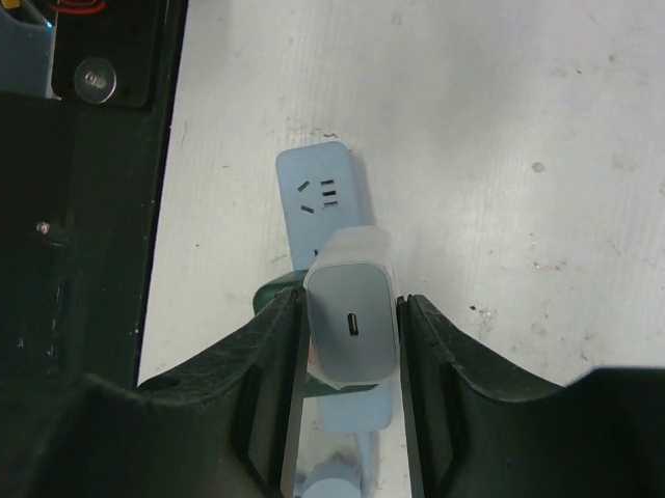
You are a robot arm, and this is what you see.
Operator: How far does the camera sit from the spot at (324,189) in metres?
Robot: 0.265 metres
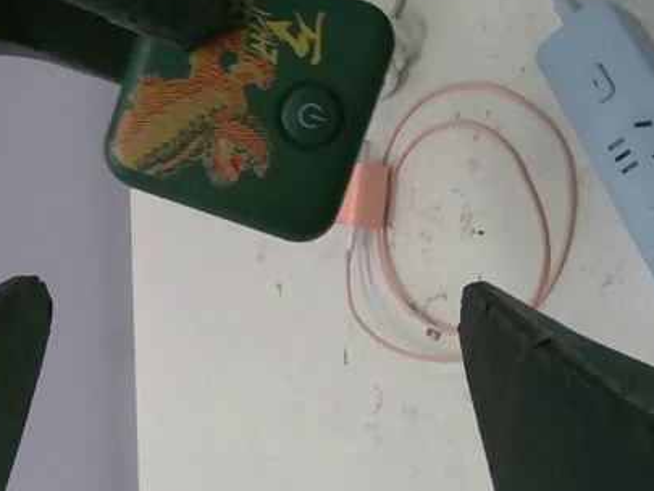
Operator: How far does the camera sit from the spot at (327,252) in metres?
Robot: 0.519 metres
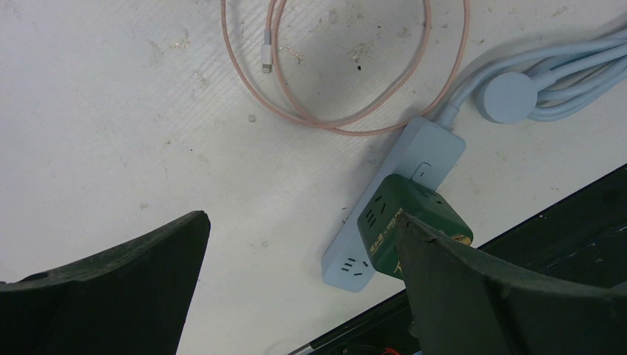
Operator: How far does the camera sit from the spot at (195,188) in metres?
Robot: 0.293 metres
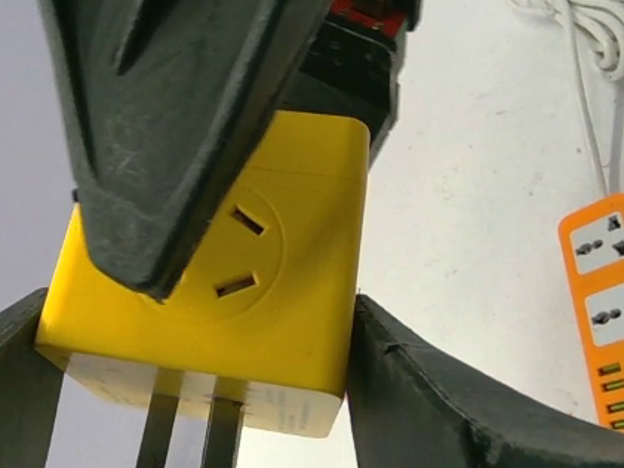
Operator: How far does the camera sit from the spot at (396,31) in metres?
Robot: 0.165 metres
